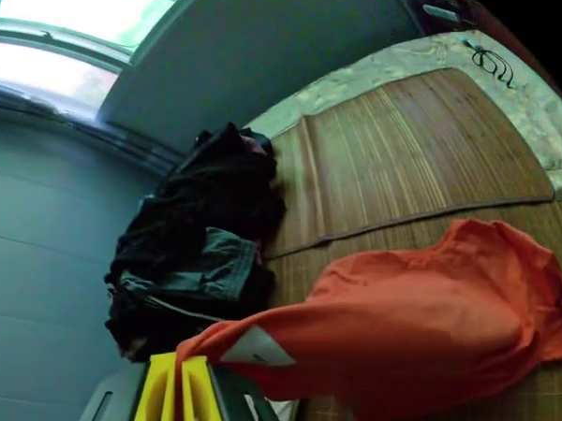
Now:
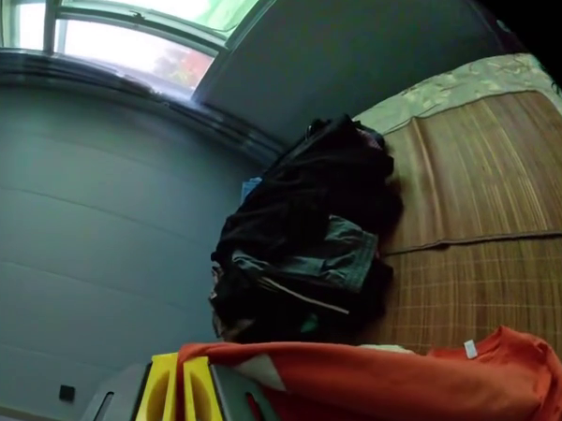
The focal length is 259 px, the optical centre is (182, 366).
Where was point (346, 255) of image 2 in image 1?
[224, 266]
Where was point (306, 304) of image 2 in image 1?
[190, 318]
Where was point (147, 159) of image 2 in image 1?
[52, 182]
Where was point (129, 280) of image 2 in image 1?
[37, 307]
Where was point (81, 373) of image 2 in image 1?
[0, 409]
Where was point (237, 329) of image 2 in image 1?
[132, 350]
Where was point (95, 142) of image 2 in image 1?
[0, 168]
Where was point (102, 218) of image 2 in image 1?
[7, 247]
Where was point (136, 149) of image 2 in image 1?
[41, 173]
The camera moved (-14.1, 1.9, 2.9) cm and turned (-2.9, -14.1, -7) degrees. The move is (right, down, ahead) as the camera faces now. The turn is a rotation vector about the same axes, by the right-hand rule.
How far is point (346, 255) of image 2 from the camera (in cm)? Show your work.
Same point in image 1: (224, 266)
Lens distortion: too large to triangulate
Estimated depth ~ 62.2 cm
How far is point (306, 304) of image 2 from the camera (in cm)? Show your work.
Same point in image 1: (190, 318)
Lens distortion: too large to triangulate
Estimated depth ~ 74.3 cm
